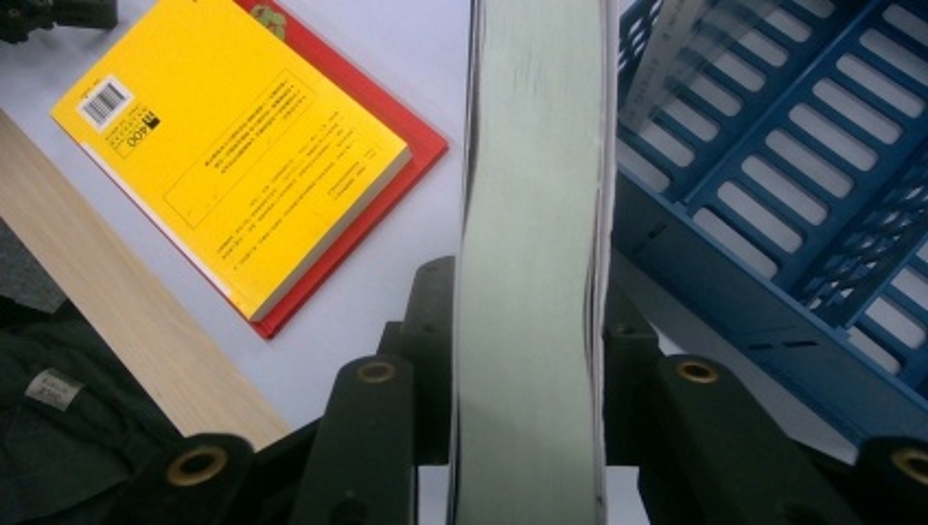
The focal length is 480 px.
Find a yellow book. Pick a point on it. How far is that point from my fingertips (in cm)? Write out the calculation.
Where the fingertips would meet: pixel (501, 290), depth: about 11.2 cm
Yellow book: pixel (246, 154), depth: about 30.8 cm
Ahead = object depth - fingertip depth = 30.8 - 11.2 = 19.6 cm
Right of the fingertips: about -15.0 cm
Down from the fingertips: about -7.7 cm
Distance = sqrt(ahead^2 + right^2 + down^2) = sqrt(19.6^2 + (-15.0)^2 + (-7.7)^2) = 25.9 cm
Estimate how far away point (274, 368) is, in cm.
31.2
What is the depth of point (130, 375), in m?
0.416
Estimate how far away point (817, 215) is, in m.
0.289
